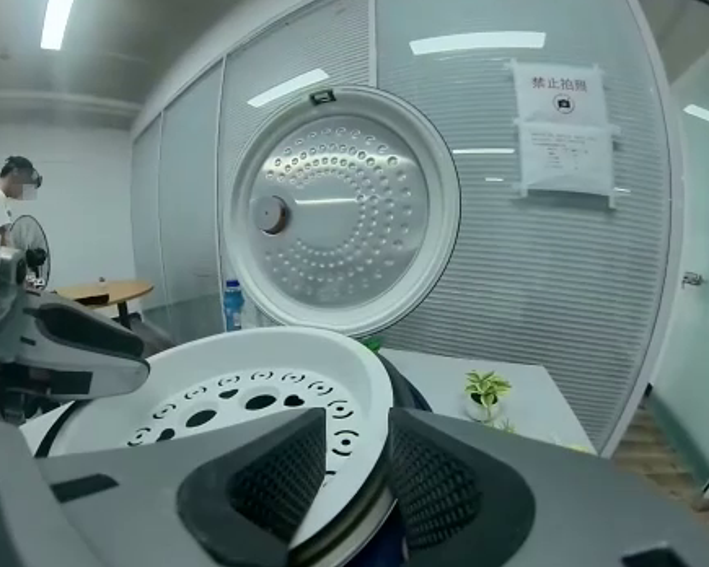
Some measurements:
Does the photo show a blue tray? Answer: No
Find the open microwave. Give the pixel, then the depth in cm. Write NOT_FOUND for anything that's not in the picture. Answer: NOT_FOUND
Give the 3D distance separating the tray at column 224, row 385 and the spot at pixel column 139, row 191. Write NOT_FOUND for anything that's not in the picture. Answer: 322.9 cm
